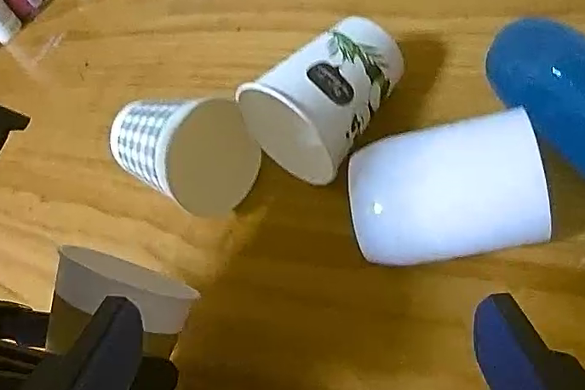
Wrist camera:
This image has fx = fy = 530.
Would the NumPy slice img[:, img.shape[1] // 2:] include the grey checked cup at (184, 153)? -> no
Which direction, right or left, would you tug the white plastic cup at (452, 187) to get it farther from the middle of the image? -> right
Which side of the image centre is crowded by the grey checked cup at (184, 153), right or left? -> left
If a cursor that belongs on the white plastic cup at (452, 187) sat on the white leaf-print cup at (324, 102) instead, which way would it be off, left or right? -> left
